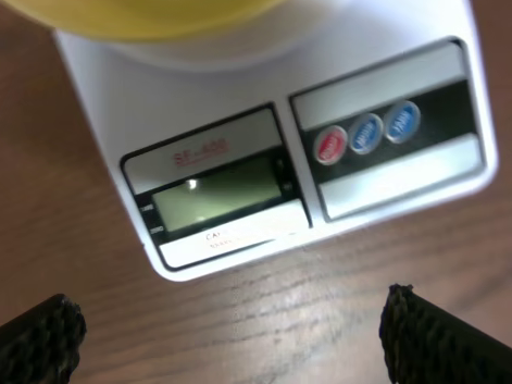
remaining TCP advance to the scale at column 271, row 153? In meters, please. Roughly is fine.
0.06 m

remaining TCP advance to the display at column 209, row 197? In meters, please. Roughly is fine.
0.06 m

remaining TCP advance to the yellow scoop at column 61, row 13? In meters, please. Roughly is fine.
0.03 m

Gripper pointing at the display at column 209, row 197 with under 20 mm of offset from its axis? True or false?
true

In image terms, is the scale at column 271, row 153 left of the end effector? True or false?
false

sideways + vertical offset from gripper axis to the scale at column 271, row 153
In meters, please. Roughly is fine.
right 0.02 m; up 0.02 m

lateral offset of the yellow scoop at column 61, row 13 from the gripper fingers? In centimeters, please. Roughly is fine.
left 4 cm

